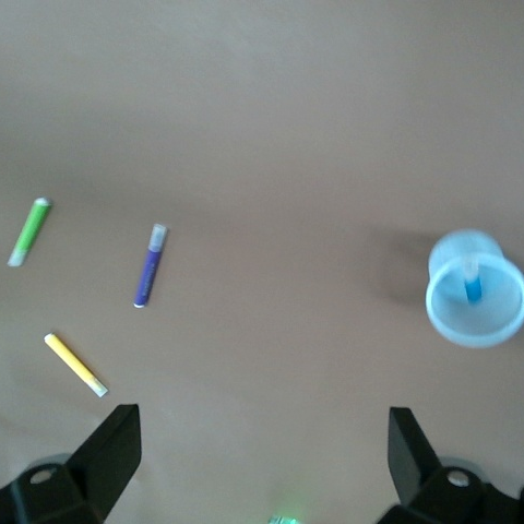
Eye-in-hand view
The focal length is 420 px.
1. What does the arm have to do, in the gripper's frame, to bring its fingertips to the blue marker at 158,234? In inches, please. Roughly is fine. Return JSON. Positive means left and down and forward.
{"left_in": 7, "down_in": -2, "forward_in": 16}
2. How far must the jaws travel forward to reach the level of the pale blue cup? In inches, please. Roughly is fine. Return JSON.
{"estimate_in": 12}
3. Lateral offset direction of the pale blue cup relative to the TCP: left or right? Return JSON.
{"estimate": "right"}
